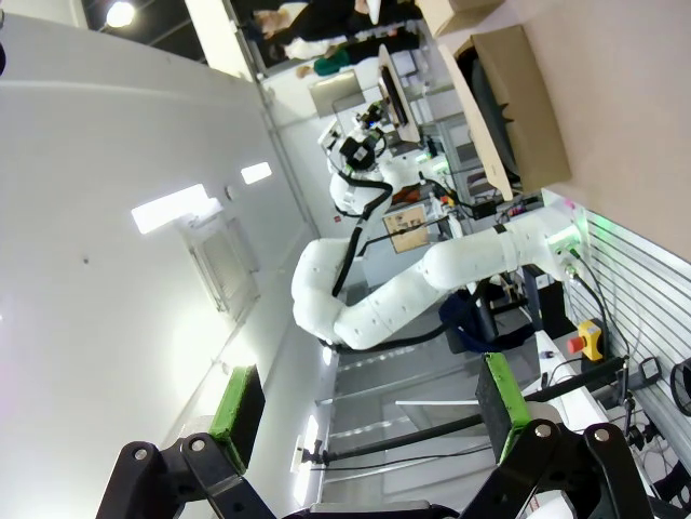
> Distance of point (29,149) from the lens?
Estimated at 1.434 m.
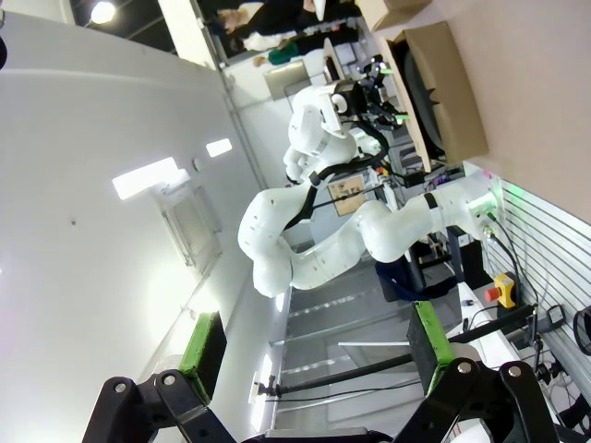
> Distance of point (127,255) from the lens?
Estimated at 2.115 m.
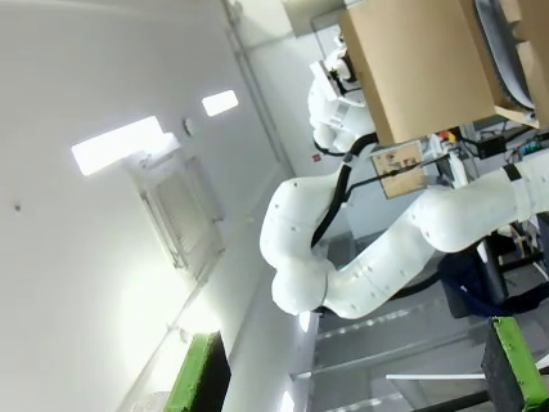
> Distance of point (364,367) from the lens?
Estimated at 4.098 m.
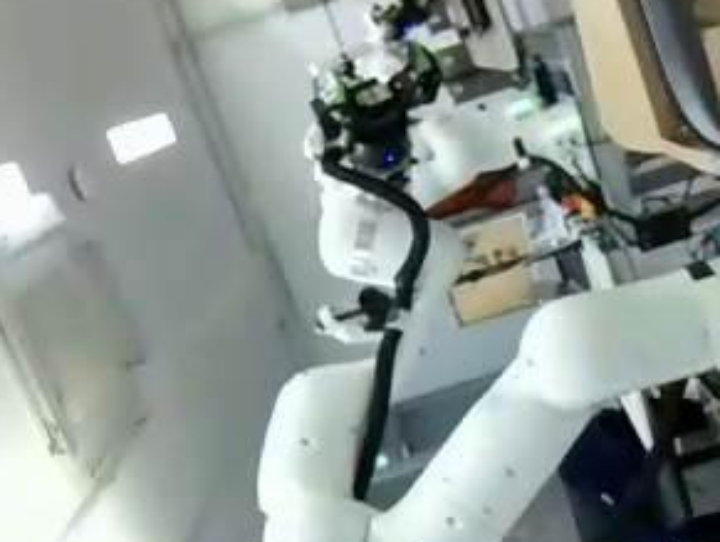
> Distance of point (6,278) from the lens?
Estimated at 2.796 m.
